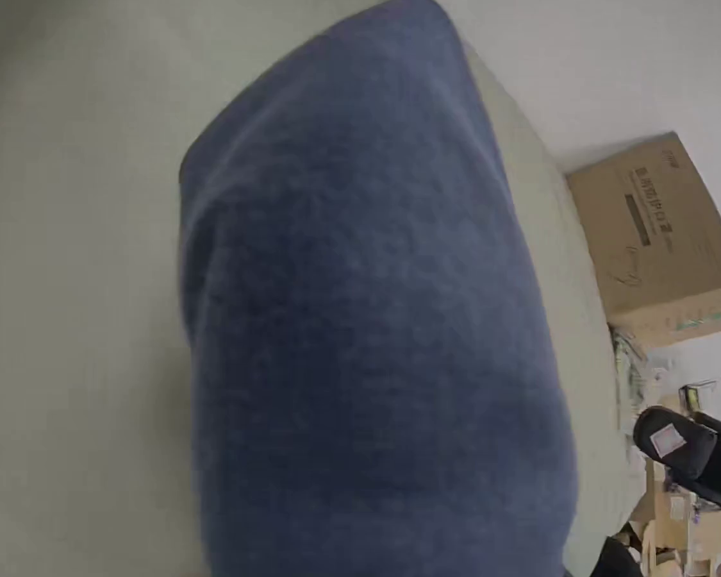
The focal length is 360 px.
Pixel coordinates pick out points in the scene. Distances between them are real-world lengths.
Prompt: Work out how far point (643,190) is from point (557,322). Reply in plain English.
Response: 92.4 centimeters

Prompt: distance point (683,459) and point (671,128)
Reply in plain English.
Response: Roughly 135.8 centimeters in a straight line.

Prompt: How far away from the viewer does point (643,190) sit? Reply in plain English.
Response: It's about 99.1 centimeters away.

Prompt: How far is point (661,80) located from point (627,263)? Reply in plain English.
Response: My estimate is 62.8 centimeters.

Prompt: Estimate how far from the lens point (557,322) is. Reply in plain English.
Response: 50.5 centimeters.

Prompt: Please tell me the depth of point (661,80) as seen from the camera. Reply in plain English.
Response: Depth: 75.8 centimeters.

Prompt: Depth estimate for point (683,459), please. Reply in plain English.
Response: Roughly 15.3 centimeters.

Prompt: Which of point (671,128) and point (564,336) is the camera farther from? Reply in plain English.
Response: Point (671,128).

